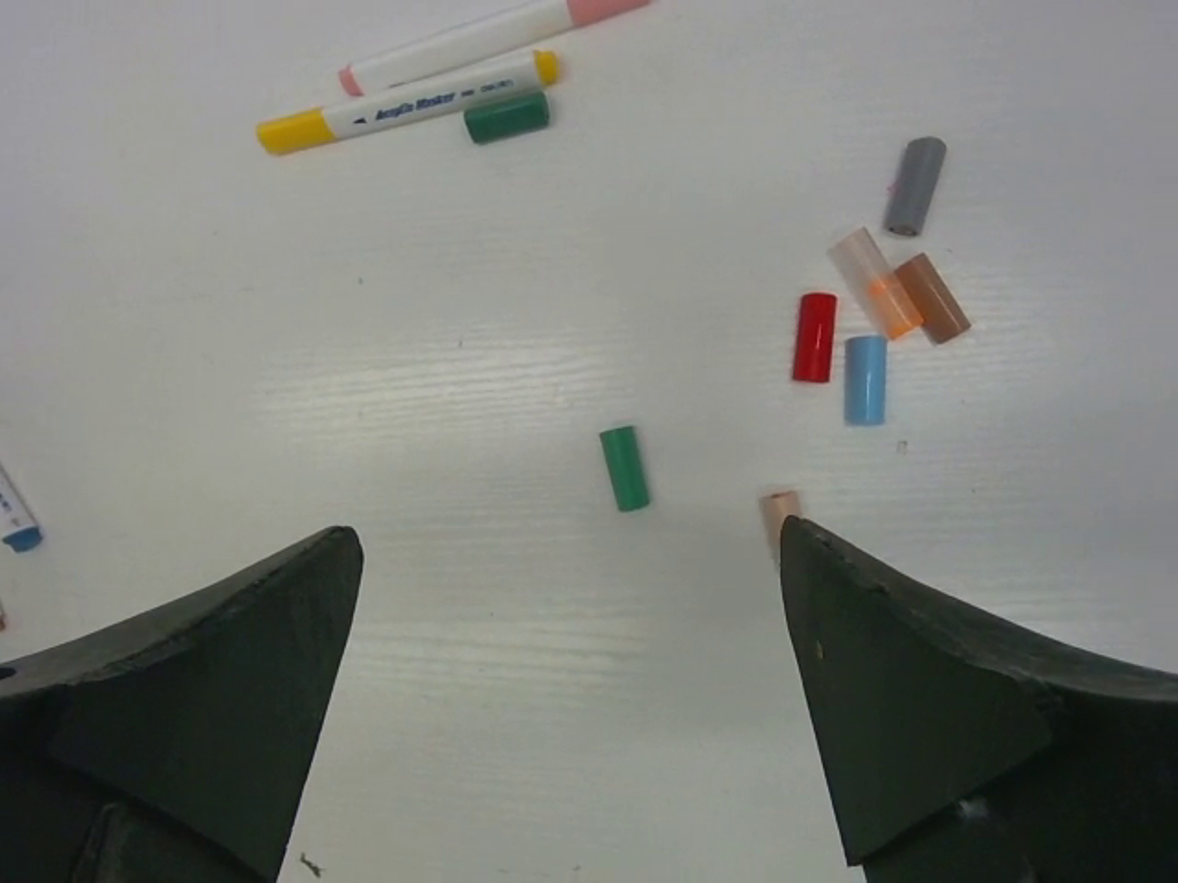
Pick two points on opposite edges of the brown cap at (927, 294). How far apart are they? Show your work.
True size ≈ 2.9 cm
Edge pixels: (908, 263), (954, 336)
Size in pixels = √((954 − 908)² + (336 − 263)²) = 86 px
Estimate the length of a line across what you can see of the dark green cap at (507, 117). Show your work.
True size ≈ 3.1 cm
Edge pixels: (468, 128), (548, 107)
Size in pixels = √((548 − 468)² + (128 − 107)²) = 83 px
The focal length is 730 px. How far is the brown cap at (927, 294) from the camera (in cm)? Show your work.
Depth = focal length × true size / size in pixels = 730 × 2.9 / 86 = 24.6 cm
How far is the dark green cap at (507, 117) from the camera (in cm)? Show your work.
Depth = focal length × true size / size in pixels = 730 × 3.1 / 83 = 27.3 cm
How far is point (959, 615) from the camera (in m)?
0.094
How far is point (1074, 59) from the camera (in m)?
0.239
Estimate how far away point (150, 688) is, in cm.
7.9
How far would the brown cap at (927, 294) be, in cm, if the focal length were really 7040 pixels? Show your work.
Depth = focal length × true size / size in pixels = 7040 × 2.9 / 86 = 237.4 cm
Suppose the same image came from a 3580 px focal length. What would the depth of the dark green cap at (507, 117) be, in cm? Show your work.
Depth = focal length × true size / size in pixels = 3580 × 3.1 / 83 = 133.7 cm
